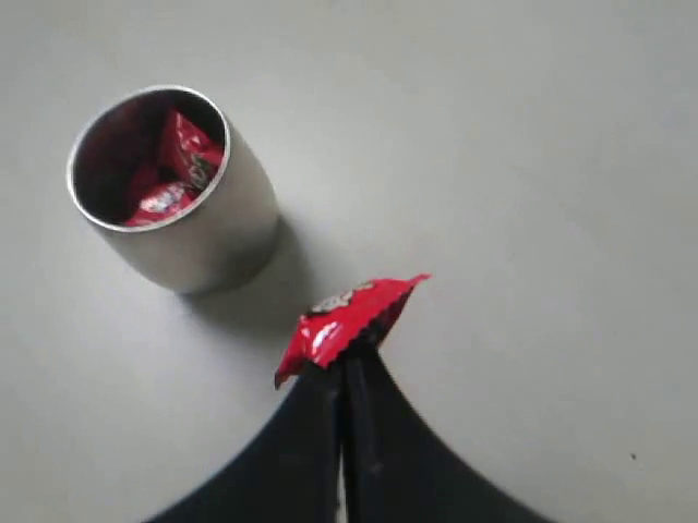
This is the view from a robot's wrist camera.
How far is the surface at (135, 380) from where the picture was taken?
0.256 meters.
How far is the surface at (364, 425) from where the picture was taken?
0.083 meters.
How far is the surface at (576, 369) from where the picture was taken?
0.227 meters.
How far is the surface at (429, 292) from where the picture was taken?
0.252 meters.
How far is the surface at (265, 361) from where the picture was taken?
0.250 meters.
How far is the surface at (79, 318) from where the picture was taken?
0.276 meters.
